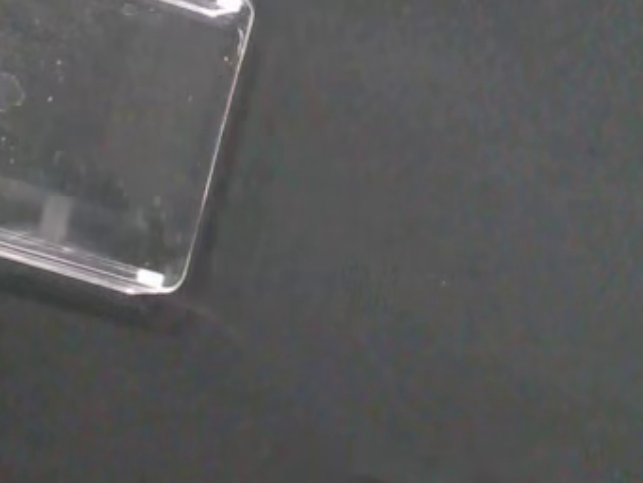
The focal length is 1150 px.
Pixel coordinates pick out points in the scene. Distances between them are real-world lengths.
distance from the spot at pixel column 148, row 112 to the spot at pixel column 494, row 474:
0.137 m.
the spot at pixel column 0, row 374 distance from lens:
0.290 m.
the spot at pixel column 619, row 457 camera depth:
0.329 m.
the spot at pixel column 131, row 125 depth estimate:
0.320 m.
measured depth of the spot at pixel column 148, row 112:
0.323 m.
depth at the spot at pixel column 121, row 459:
0.292 m.
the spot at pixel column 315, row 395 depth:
0.311 m.
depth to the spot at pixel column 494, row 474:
0.317 m.
